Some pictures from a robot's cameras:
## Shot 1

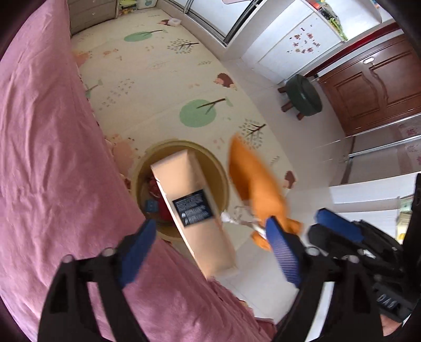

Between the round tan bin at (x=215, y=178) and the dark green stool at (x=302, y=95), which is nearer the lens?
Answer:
The round tan bin.
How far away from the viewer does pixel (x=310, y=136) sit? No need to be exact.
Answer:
121 cm.
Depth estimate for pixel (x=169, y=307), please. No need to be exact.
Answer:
15 cm.
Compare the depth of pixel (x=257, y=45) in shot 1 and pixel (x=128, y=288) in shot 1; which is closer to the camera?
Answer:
Pixel (x=128, y=288) in shot 1.
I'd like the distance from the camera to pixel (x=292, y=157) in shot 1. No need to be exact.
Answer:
106 cm.
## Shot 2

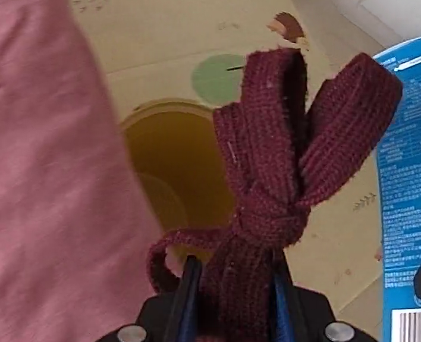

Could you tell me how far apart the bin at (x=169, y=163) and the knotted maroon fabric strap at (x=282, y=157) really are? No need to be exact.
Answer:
64 cm.
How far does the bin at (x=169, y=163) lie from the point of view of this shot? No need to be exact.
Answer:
72 cm.
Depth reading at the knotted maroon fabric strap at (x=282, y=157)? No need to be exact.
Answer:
10 cm.
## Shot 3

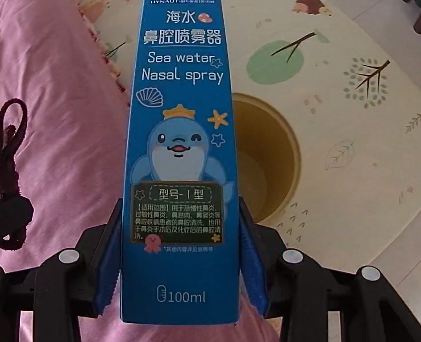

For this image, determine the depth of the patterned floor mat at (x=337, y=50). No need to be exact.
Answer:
83 cm.
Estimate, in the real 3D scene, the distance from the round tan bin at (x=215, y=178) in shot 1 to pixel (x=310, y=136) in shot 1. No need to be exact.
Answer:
116 cm.
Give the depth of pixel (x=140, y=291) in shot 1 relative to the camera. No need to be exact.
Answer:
15 cm.
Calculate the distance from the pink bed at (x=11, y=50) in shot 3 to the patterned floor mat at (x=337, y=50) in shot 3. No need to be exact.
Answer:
96 cm.
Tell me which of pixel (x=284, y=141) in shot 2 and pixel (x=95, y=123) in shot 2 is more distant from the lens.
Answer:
Pixel (x=95, y=123) in shot 2.
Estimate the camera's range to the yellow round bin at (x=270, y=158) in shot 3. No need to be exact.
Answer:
69 cm.
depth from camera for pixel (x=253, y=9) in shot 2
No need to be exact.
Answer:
107 cm.
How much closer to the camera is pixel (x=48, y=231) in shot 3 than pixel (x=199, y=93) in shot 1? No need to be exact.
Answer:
55 cm.
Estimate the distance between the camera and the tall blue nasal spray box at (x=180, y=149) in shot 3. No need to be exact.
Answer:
11 cm.
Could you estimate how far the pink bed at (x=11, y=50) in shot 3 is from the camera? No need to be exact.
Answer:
35 cm.
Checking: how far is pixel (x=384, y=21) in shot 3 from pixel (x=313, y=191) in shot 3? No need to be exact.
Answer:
79 cm.
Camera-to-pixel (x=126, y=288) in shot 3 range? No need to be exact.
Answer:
10 cm.
